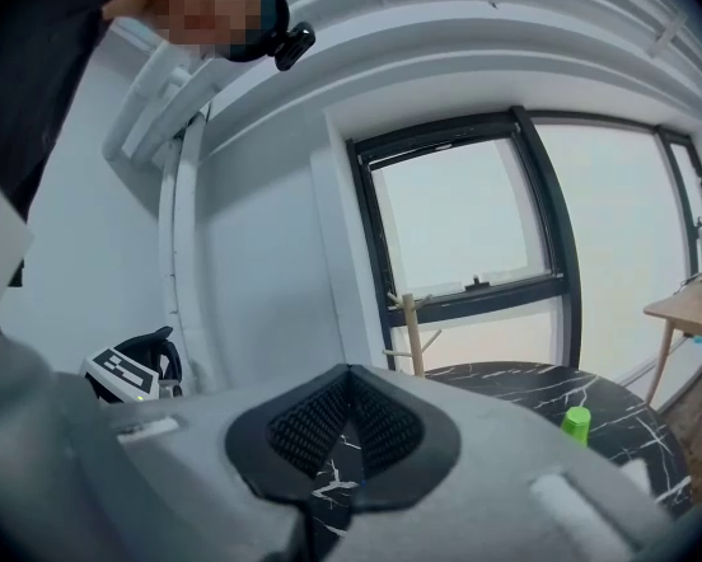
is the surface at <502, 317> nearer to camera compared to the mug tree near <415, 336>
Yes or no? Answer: No.
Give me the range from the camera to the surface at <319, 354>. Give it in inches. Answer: About 27.2 inches.
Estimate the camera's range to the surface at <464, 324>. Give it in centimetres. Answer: About 82.8 centimetres.
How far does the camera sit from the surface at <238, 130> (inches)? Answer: About 30.0 inches.
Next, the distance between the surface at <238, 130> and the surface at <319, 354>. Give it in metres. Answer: About 1.177 metres.
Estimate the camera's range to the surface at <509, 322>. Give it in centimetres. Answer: About 76.1 centimetres.
